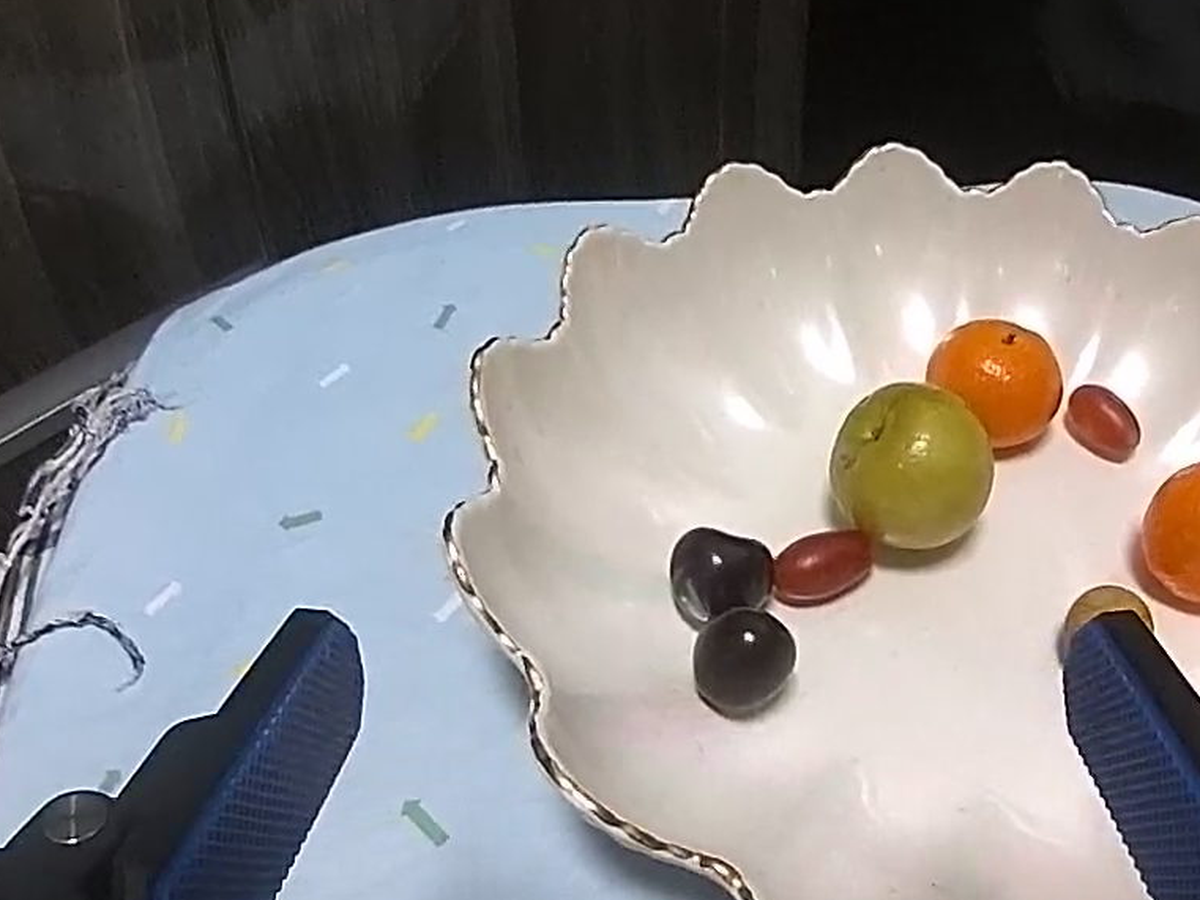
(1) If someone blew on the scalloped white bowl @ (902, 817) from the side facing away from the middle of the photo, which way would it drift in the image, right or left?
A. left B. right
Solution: A.
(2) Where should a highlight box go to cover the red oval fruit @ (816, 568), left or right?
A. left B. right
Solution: B.
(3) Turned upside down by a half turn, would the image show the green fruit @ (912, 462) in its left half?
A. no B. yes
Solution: B.
